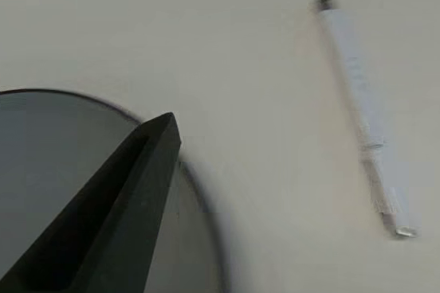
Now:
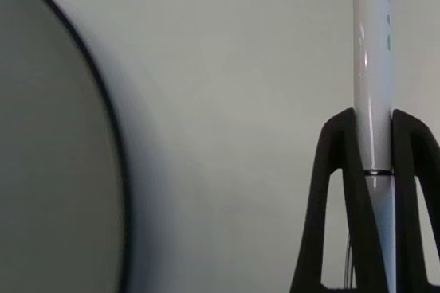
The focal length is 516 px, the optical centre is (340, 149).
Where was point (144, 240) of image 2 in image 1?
[222, 240]
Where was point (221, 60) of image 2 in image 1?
[233, 117]
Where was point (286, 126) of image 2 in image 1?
[286, 143]
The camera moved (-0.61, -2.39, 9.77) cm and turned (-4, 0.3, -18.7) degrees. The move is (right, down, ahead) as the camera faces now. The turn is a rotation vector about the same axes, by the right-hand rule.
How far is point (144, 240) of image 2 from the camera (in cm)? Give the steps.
Same point in image 1: (222, 240)
Lens distortion: small
Without the rotation = (222, 240) rotated by (4, -0.3, 18.7) degrees = (203, 161)
Disparity in y = 161 − 240 = -79 px
Pixels from centre = 161 − 149 = 12 px
Depth = (focal length × move down − pixels from centre × move ahead) / disparity = (516 × (-2.39) − 12 × 9.77) / (-79) = (-1233.24 − 117.24) / (-79) = -1350.48 / (-79) = 17.1 cm
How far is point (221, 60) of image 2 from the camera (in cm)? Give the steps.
Same point in image 1: (233, 117)
Lens distortion: small
Without the rotation = (233, 117) rotated by (4, -0.3, 18.7) degrees = (251, 48)
Disparity in x = 251 − 221 = 30 px
Pixels from centre = 251 − 340 = -89 px
Depth = (focal length × move right − pixels from centre × move ahead) / disparity = (516 × (-0.61) − (-89) × 9.77) / 30 = (-314.76 − (-869.53)) / 30 = 554.77 / 30 = 18.5 cm
